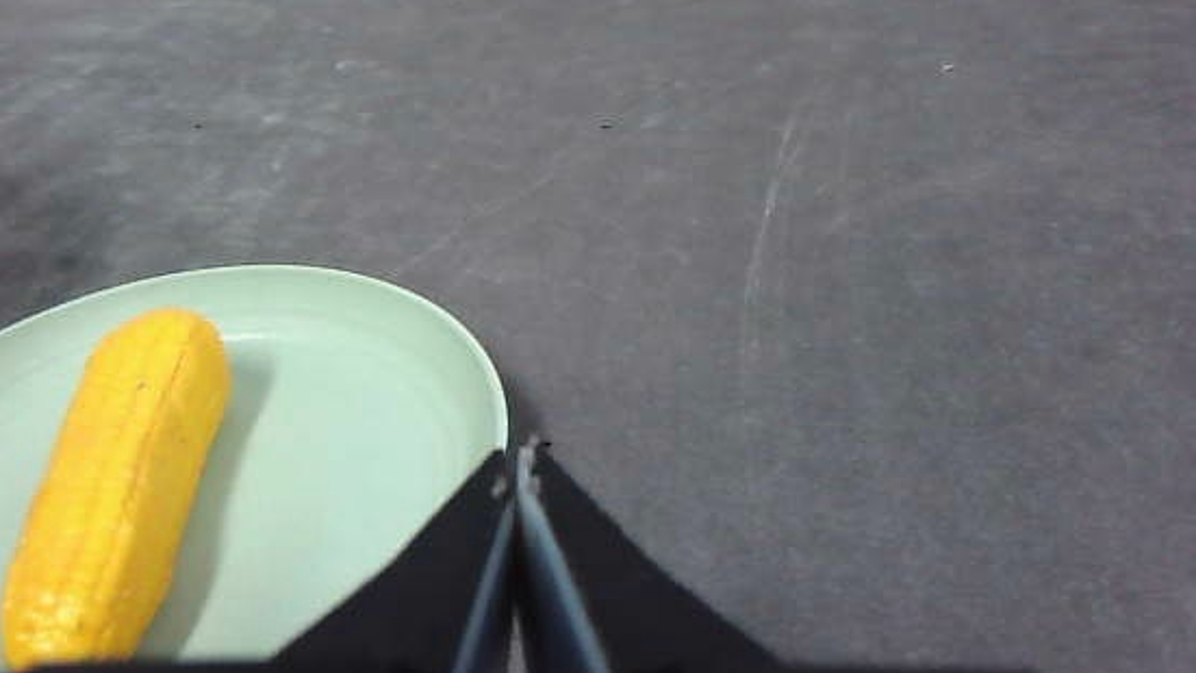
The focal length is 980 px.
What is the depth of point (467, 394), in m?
0.310
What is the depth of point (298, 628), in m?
0.255
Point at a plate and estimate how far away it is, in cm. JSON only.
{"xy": [367, 404], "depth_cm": 32.5}
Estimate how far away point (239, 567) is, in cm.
27.4
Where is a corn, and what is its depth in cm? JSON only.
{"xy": [90, 580], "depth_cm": 23.4}
